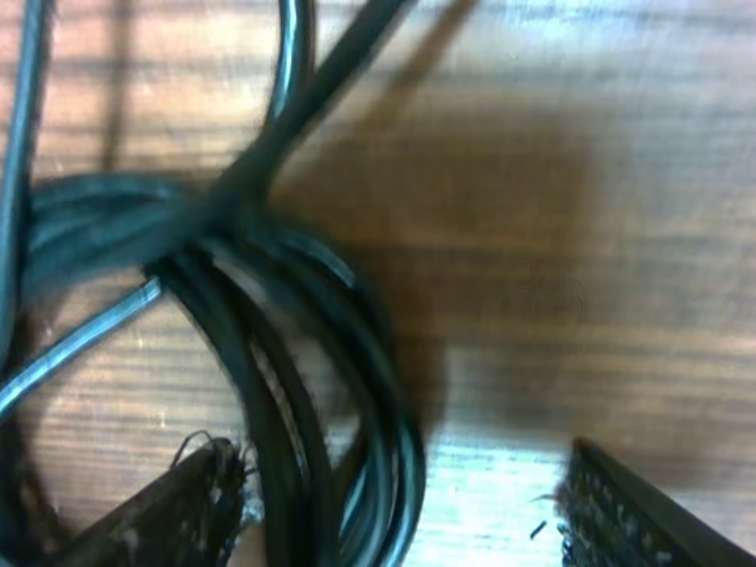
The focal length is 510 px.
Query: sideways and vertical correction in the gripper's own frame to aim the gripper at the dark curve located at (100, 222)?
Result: Go 0.058 meters left and 0.042 meters up.
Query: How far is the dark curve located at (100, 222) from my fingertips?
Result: Close to 0.073 meters.
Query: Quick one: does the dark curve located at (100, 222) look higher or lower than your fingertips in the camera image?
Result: In the camera image, the dark curve located at (100, 222) appears higher than the fingertips.
